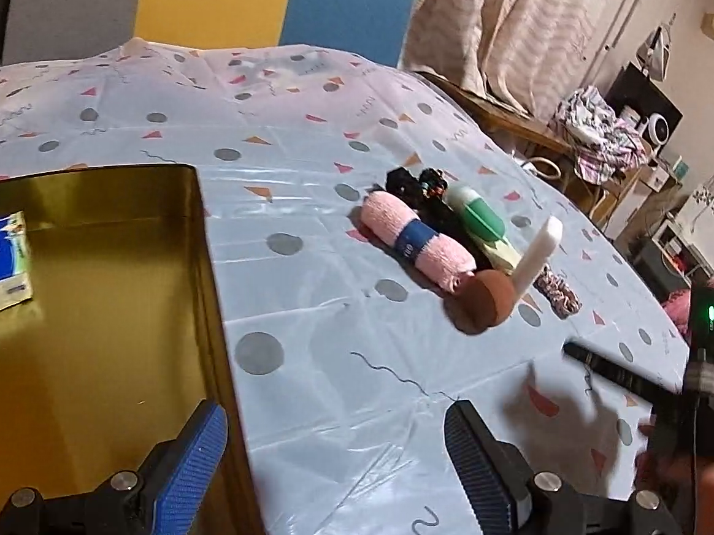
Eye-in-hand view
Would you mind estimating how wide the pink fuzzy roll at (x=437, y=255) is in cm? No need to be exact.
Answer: 4 cm
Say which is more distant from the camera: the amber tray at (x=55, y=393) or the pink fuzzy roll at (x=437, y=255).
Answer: the pink fuzzy roll
